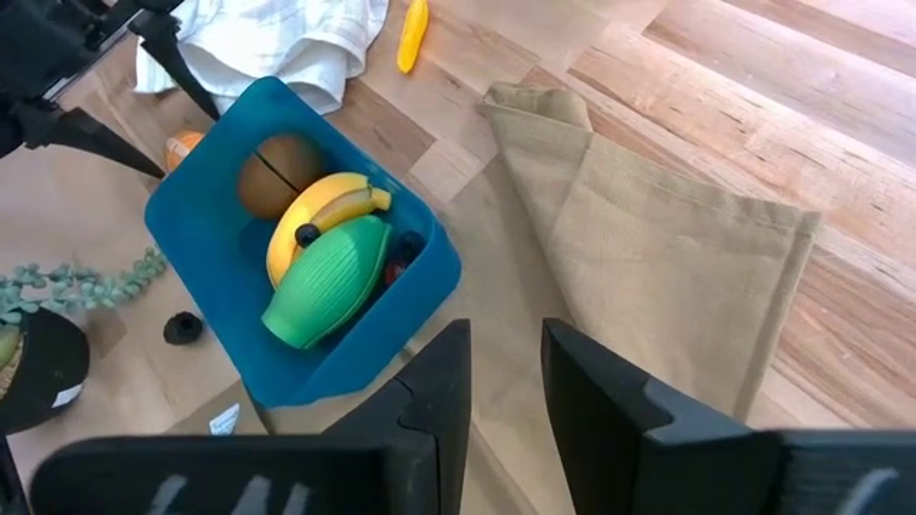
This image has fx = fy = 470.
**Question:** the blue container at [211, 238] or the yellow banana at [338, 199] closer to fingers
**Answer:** The yellow banana.

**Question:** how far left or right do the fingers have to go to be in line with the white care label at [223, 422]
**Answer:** 17.1 cm to the left.

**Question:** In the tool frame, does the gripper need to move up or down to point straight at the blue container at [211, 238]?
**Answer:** Down.

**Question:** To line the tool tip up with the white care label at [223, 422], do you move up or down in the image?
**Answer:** Down.

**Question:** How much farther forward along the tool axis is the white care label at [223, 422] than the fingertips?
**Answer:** About 15.1 cm.

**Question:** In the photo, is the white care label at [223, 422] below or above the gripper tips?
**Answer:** Below.

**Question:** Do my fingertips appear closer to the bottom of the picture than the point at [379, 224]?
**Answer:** Yes.

